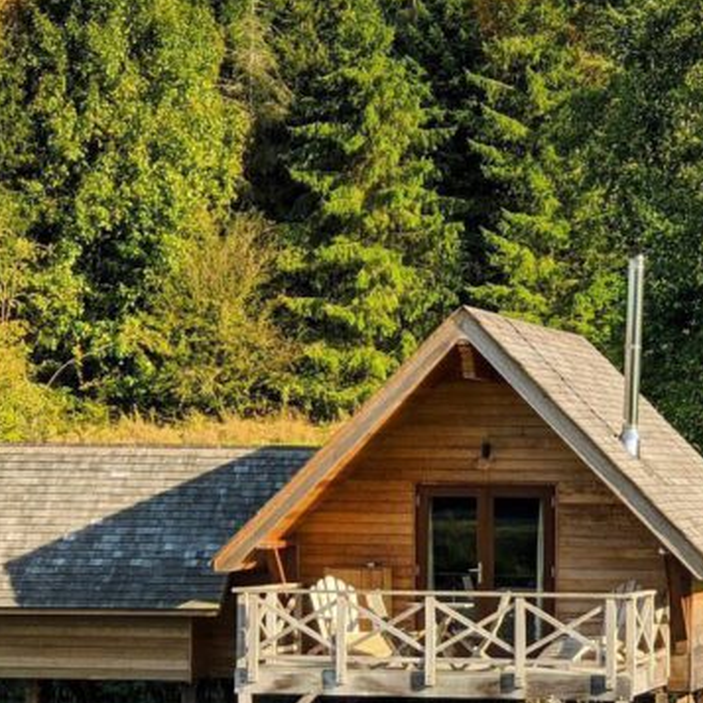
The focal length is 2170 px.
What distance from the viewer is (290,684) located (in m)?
21.6

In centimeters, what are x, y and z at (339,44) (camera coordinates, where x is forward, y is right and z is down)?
(5497, -28, -767)

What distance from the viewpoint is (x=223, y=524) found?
2544 cm

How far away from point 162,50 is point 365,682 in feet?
113

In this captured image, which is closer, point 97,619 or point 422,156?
point 97,619

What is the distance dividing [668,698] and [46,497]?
8119 millimetres

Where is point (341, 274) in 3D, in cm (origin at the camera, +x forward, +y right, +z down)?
(5396, -24, -189)

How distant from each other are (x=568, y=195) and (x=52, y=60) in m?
12.9

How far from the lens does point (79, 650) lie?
25.0 m

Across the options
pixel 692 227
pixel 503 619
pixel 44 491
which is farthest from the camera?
pixel 692 227

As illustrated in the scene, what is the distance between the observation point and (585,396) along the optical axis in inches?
931

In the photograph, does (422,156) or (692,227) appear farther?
(422,156)

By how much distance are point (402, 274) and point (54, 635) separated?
28.3 m

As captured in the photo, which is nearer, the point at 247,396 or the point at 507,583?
the point at 507,583

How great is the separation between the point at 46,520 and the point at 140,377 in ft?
86.6

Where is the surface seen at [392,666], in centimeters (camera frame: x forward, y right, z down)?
(2137, 41, 312)

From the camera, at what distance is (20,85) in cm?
5231

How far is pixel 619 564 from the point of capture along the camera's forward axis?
925 inches

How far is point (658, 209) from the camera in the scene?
33826 millimetres

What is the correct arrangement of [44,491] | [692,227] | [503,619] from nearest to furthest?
[503,619] → [44,491] → [692,227]

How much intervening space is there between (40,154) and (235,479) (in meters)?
27.4

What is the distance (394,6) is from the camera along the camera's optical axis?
199 feet

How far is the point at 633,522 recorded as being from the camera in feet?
77.3
